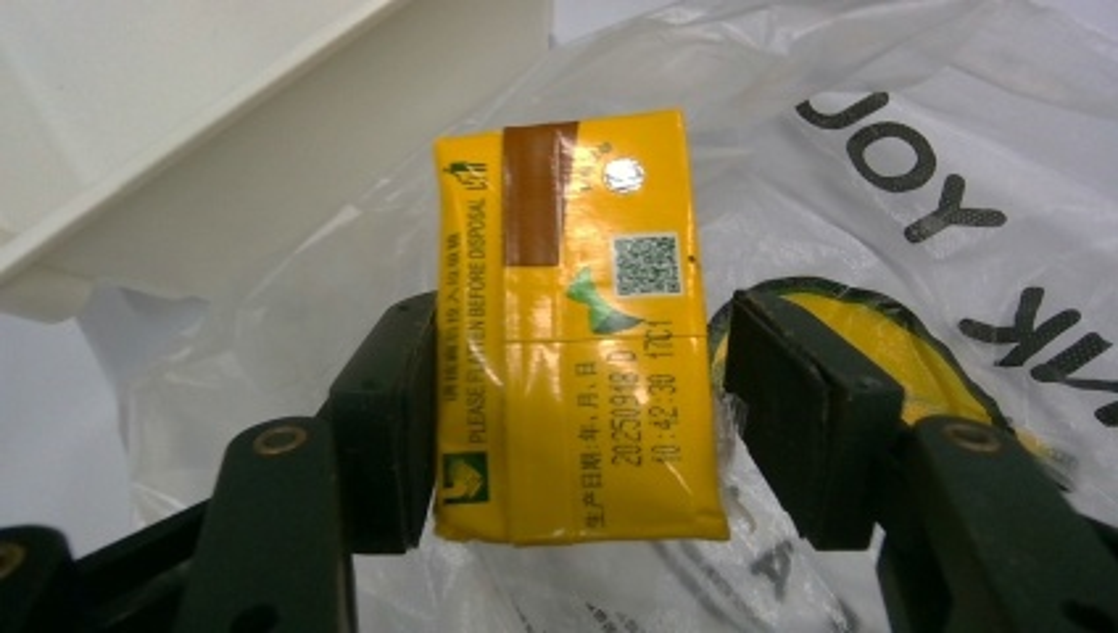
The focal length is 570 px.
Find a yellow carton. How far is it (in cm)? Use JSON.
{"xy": [576, 418], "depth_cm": 7.7}
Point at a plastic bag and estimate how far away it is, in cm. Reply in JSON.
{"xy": [918, 188], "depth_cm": 17.9}
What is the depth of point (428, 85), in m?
0.170
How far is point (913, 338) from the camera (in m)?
0.178
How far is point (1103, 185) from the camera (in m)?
0.172
